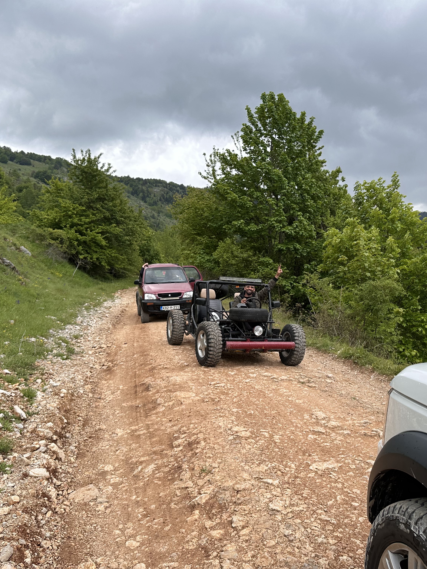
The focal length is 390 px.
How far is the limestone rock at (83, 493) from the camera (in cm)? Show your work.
Opposite edges: (71, 500), (98, 489)
Actual span ≈ 27.0 cm
Span in pixels = √((98 - 71)² + (500 - 489)²) = 29 px
Distance from the camera = focal length × actual span / span in pixels = 390 × 27.0 / 29 = 363.1 cm
